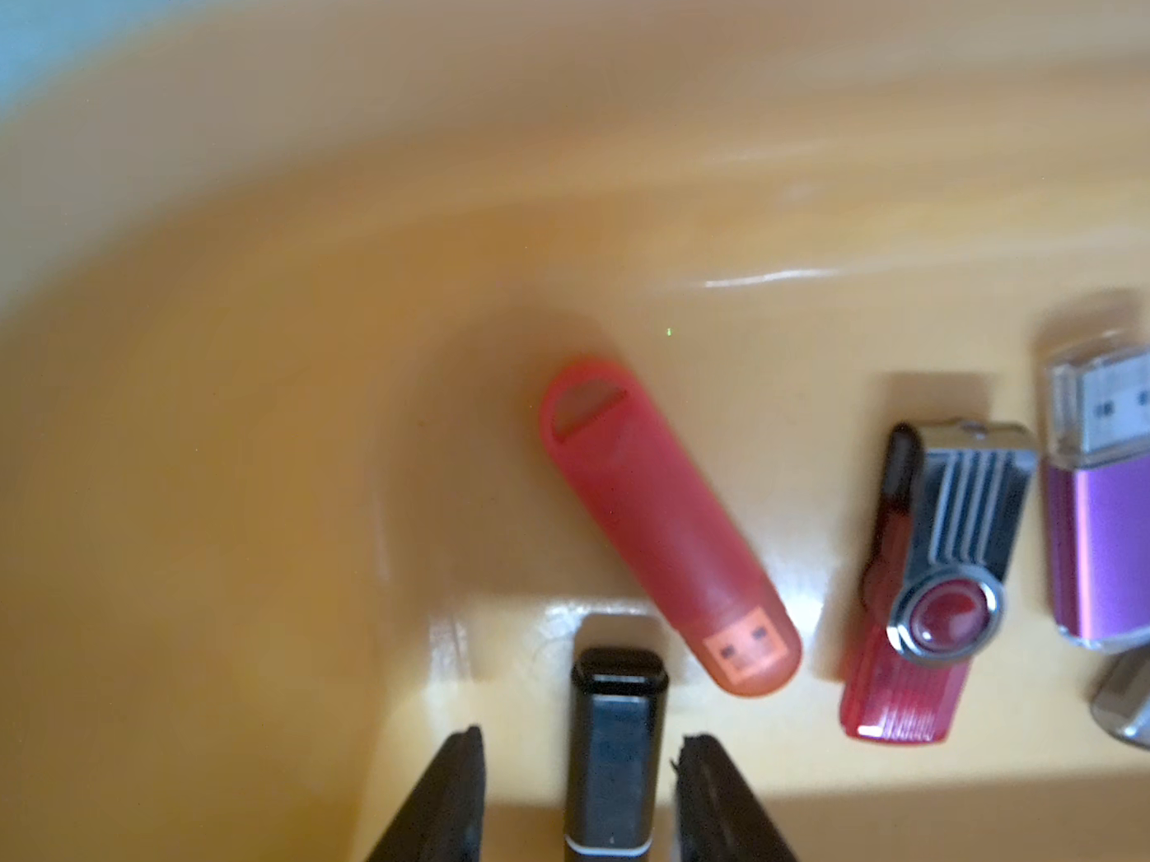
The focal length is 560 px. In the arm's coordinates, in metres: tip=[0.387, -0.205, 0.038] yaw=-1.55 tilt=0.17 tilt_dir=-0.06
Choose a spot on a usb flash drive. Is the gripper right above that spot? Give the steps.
Usb flash drive: pixel (1109, 473)
Spot straight below the gripper: (592, 727)
Offset right in the image ~ 0.079 m
Offset up in the image ~ 0.048 m
Image right, in the arm's axes = (cos(yaw), sin(yaw)) = (cos(-1.55), sin(-1.55)) = (0.021, -1.000)
Image up, in the arm's axes = (-sin(yaw), cos(yaw)) = (1.000, 0.021)
Move = offset right * image right + offset up * image up = 0.079 * (0.021, -1.000) + 0.048 * (1.000, 0.021) = (0.050, -0.078) m
Goal = tip + move = (0.387, -0.205) + (0.050, -0.078) = (0.437, -0.283) m
Length of the move = sqrt(0.050**2 + (-0.078)**2) = 0.093 m
Lined up (within 0.02 m)? 0.093 >= 0.02, so no
